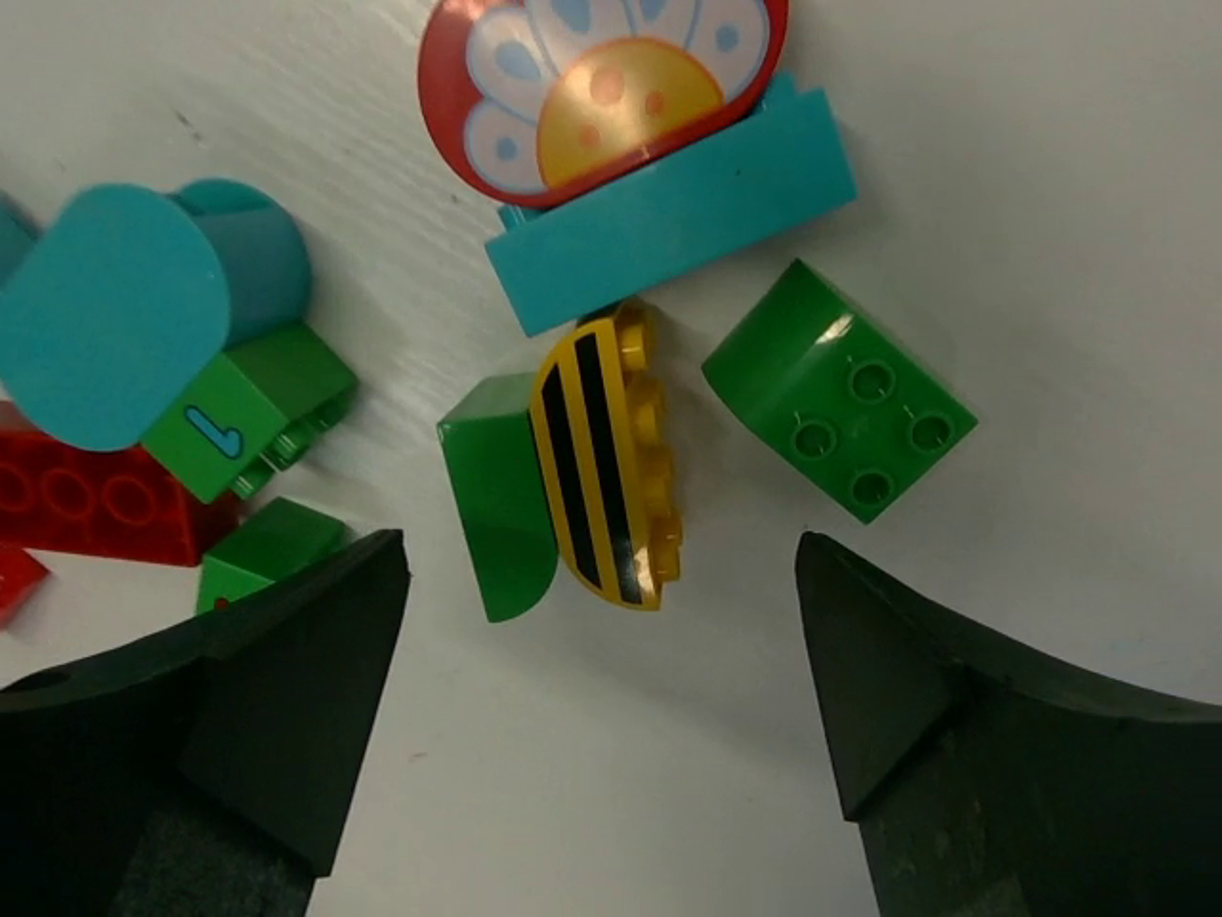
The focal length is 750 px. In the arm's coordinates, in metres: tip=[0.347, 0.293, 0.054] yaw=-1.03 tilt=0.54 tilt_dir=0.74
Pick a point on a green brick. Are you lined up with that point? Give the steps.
Green brick: at (808, 373)
Where the gripper would land: (602, 537)
Error right in the image ~ 0.041 m
Error up in the image ~ 0.033 m
Image right, in the arm's axes = (cos(yaw), sin(yaw)) = (cos(-1.03), sin(-1.03)) = (0.515, -0.857)
Image up, in the arm's axes = (-sin(yaw), cos(yaw)) = (0.857, 0.515)
Move = error right * image right + error up * image up = 0.041 * (0.515, -0.857) + 0.033 * (0.857, 0.515) = (0.049, -0.018) m
New position = tip + move = (0.347, 0.293) + (0.049, -0.018) = (0.396, 0.275) m
Distance to move = sqrt(0.049**2 + (-0.018)**2) = 0.052 m
Lined up (within 0.02 m)? 0.052 >= 0.02, so no
